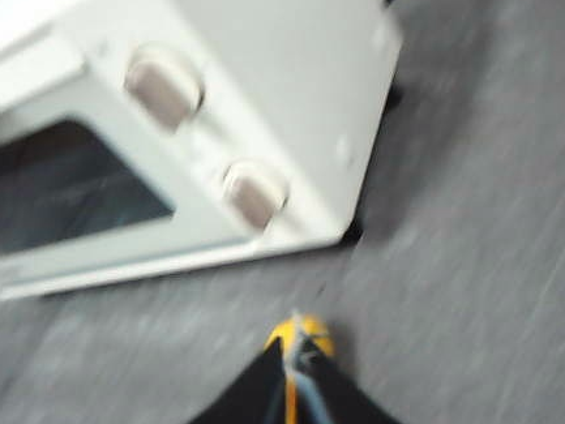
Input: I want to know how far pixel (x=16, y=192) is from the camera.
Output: Depth: 382 mm.
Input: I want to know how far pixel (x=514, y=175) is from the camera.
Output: Depth: 335 mm.
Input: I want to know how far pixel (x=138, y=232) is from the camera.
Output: Depth: 381 mm.
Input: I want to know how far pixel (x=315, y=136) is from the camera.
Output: Depth: 319 mm.
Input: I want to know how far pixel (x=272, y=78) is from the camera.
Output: Depth: 296 mm.
